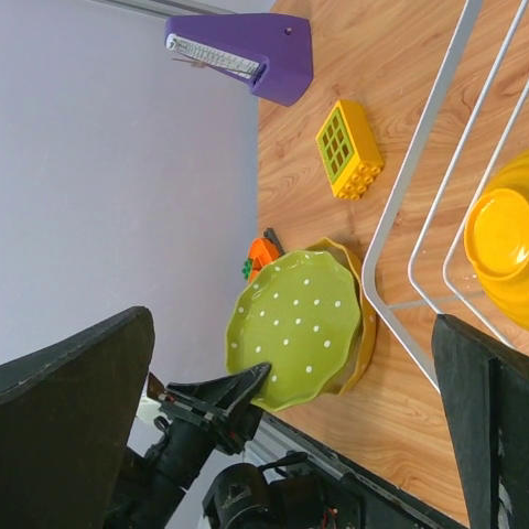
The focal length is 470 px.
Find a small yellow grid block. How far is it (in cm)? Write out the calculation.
Position in the image: (351, 157)
Edges: (335, 105), (363, 193)
Span in pixels = √((363 − 335)² + (193 − 105)²) = 92 px
Physical span ≈ 10.8 cm
Distance from the camera = focal length × physical span / span in pixels = 470 × 10.8 / 92 = 55.2 cm
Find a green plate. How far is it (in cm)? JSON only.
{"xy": [292, 327], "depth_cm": 57.7}
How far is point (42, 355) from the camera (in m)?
0.102
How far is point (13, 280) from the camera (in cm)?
72.5
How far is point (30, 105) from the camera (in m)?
0.747
